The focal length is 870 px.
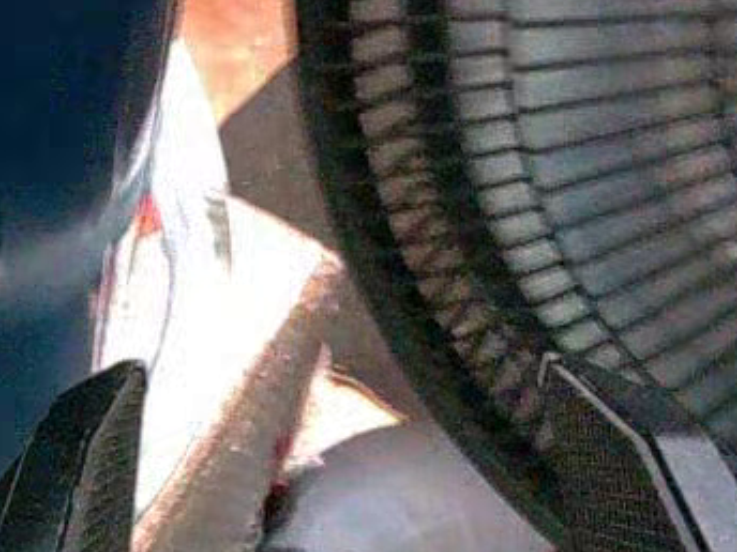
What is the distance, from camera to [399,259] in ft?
0.834

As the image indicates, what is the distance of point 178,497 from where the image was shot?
1.204 ft

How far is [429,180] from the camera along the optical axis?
0.802 feet

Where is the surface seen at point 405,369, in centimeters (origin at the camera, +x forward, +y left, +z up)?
(25.9, -1.0, -2.8)

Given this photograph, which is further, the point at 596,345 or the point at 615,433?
the point at 596,345

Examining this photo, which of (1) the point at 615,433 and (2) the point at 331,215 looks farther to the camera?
(2) the point at 331,215

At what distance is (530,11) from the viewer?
226mm

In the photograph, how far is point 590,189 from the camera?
238mm

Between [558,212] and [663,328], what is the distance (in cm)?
4.0

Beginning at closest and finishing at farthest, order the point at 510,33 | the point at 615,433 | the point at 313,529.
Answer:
1. the point at 615,433
2. the point at 510,33
3. the point at 313,529

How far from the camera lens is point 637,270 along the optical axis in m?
0.240

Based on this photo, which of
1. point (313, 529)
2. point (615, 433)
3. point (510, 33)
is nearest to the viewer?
point (615, 433)

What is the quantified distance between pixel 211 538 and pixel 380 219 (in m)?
0.262

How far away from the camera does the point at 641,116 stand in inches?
9.20

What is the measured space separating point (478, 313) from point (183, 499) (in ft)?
0.606

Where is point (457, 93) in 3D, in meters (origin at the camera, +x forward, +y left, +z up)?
(0.235, -0.023, 0.048)

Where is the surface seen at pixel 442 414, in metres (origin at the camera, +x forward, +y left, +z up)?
(0.260, -0.021, -0.041)

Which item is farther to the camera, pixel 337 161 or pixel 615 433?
pixel 337 161

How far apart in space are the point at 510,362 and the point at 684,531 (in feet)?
0.568

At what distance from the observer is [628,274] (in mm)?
241

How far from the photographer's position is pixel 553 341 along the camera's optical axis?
247 millimetres

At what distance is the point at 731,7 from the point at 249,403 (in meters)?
0.278

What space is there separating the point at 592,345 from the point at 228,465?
0.783ft
